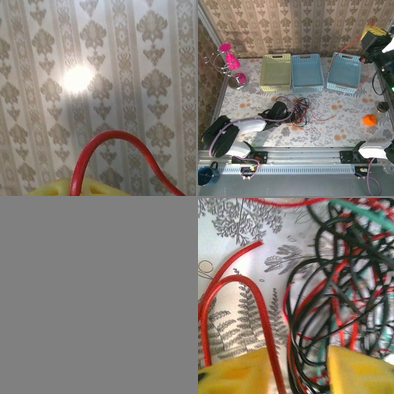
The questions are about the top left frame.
estimated depth of the point at (x=183, y=9) (millimetres)	578
the point at (x=74, y=49) depth (millimetres)	668
viewer distance to the point at (x=121, y=157) (millimetres)	720
the point at (x=195, y=191)–the point at (x=57, y=51) distance (millimetres)	508
camera depth of the point at (x=57, y=51) (millimetres)	682
